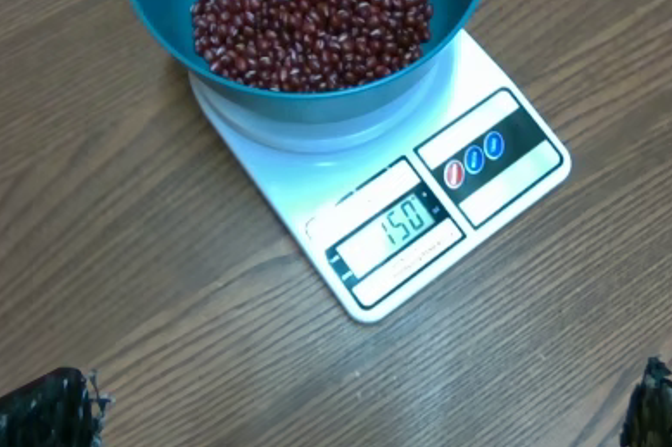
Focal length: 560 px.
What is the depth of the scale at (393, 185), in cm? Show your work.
Real size ≈ 15.1 cm
Edges: (273, 208), (486, 54)
Size in pixels = √((486 − 273)² + (208 − 54)²) = 263 px
Depth = focal length × real size ÷ size in pixels = 560 × 15.1 ÷ 263 = 32.2 cm
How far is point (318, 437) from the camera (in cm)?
28.1
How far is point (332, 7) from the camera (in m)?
0.30
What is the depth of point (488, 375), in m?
0.29
